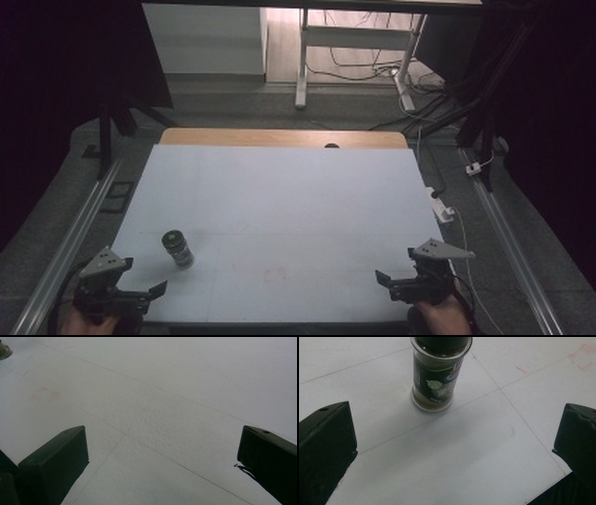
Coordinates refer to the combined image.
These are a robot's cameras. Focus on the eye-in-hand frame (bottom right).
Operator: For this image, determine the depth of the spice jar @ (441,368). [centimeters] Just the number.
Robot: 13.9
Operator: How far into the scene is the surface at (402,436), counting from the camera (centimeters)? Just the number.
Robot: 18.1
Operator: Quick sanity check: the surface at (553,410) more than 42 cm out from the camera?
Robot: Nope.
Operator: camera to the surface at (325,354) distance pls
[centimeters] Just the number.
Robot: 20.9
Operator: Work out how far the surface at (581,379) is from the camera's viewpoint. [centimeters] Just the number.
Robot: 24.5
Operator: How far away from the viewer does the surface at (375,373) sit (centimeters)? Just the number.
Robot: 20.8
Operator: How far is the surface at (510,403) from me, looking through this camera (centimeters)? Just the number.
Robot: 21.5
